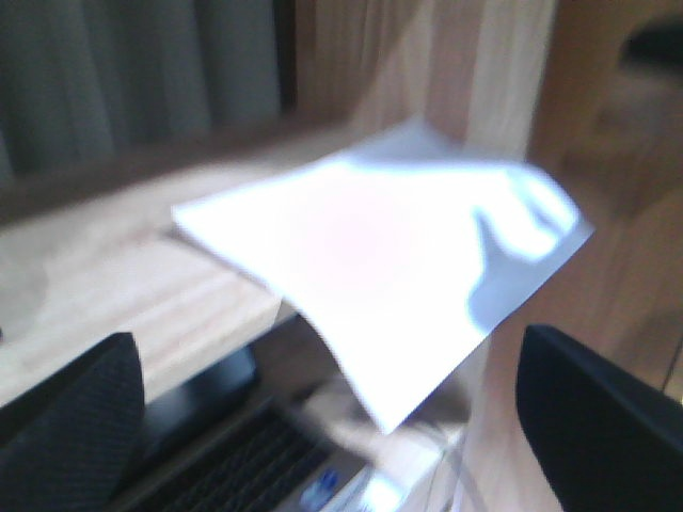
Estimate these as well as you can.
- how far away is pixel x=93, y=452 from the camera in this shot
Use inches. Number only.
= 3.8
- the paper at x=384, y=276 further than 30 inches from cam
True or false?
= False
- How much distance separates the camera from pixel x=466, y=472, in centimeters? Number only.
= 71.5
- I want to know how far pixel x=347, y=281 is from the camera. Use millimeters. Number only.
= 346
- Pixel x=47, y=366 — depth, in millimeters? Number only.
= 263
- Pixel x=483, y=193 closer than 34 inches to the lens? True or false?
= True
